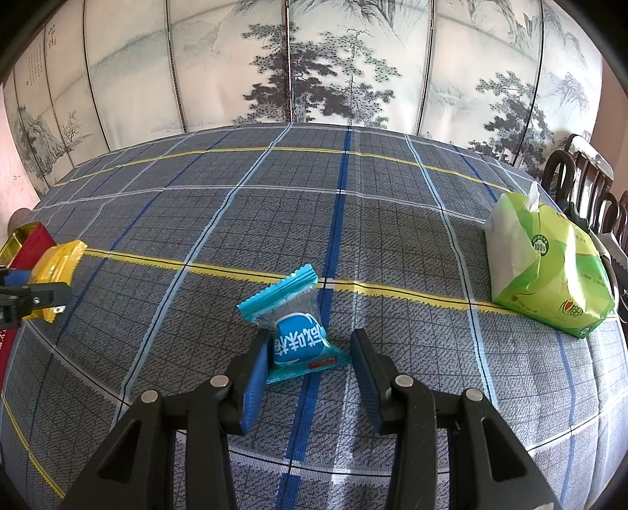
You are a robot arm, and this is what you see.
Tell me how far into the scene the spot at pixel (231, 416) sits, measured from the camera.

6.3 centimeters.

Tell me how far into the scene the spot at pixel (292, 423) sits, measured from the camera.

9.7 centimeters.

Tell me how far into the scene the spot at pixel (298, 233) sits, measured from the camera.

18.2 centimeters.

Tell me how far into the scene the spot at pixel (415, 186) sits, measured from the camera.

23.4 centimeters.

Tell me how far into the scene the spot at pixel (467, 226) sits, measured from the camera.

19.2 centimeters.

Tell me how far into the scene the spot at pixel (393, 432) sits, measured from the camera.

6.2 centimeters.

